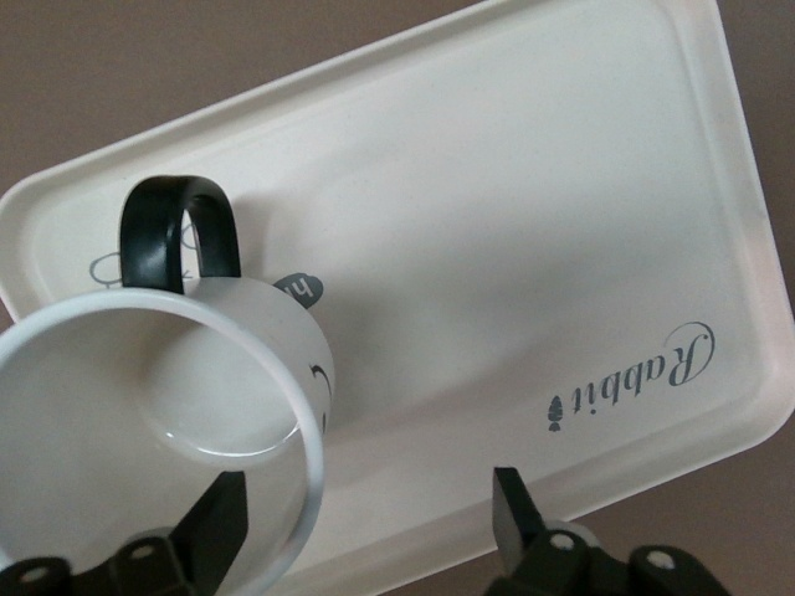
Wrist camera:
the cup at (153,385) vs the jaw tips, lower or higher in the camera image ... higher
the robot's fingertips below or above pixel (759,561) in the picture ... above
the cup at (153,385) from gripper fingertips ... 10.9 centimetres
